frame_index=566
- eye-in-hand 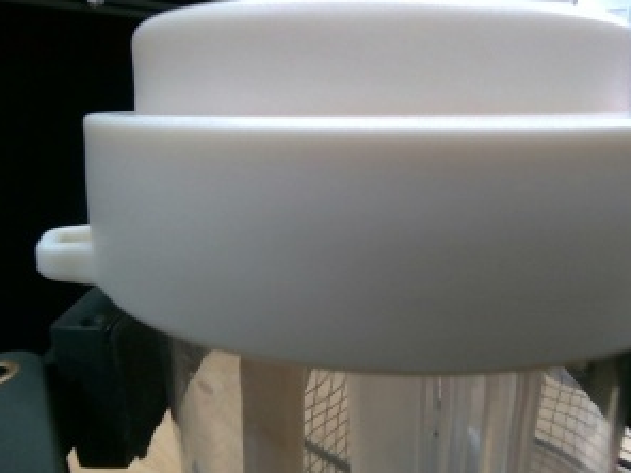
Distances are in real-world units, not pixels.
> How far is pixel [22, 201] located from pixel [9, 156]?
Approximately 8.6 cm.
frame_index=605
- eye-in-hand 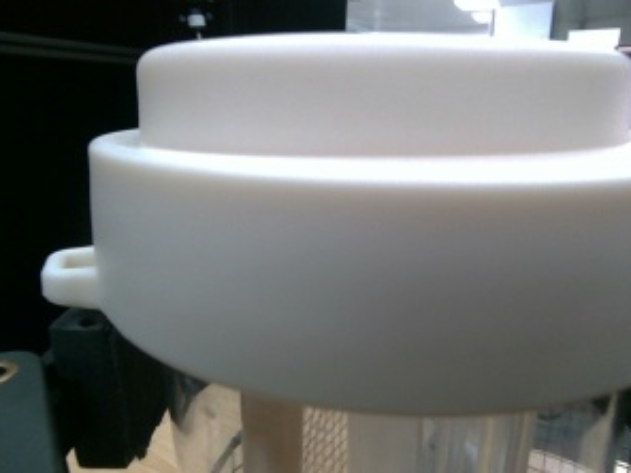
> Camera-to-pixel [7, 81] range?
Approximately 89.5 cm.
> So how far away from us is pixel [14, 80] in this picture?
Estimated at 90.3 cm.
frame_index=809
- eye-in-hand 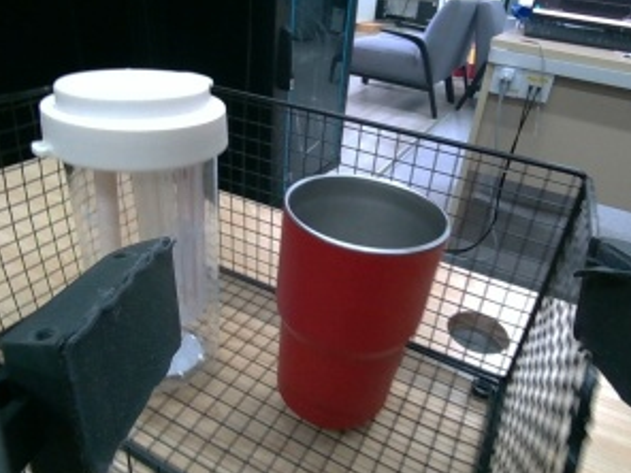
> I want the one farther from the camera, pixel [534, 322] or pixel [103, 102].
Looks like pixel [534, 322].
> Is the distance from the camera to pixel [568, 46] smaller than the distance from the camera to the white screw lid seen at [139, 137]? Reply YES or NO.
NO
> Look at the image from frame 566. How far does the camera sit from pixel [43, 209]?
Around 94.0 cm.
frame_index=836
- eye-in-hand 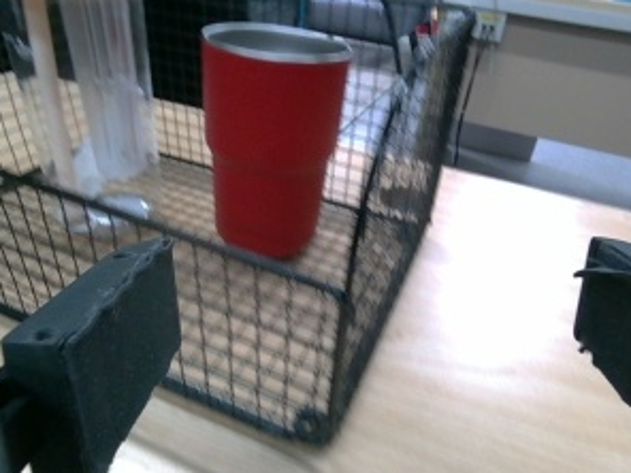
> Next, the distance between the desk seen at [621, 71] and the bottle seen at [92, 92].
Around 146.6 cm.
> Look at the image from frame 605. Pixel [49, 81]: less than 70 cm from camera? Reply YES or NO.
NO
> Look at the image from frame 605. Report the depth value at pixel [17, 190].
It's about 92.9 cm away.
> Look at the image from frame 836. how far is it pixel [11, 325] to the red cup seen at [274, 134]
My estimate is 18.0 cm.
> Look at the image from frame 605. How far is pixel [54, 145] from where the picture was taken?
Roughly 98.0 cm.
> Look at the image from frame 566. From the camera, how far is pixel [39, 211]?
Depth: 93.5 cm.
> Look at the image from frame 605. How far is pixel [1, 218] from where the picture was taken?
About 90.6 cm from the camera.
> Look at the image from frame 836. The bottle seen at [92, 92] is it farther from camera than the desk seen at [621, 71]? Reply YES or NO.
NO
